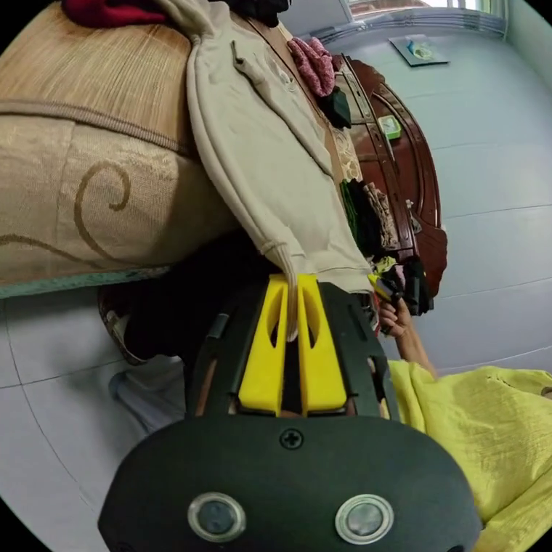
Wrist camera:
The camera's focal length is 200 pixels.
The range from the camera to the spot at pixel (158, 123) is 18cm.
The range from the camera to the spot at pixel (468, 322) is 135cm.
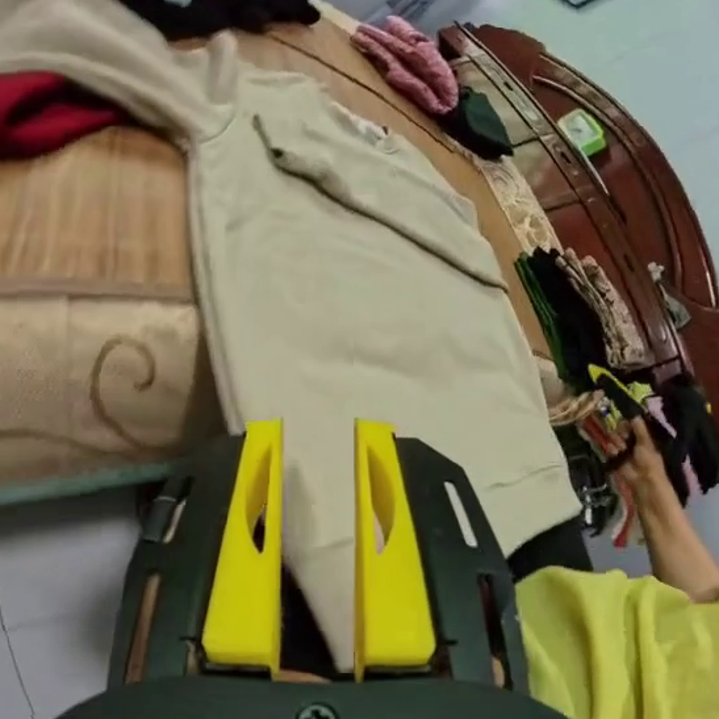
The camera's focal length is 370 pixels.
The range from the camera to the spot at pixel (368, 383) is 44cm.
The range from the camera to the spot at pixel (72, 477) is 30cm.
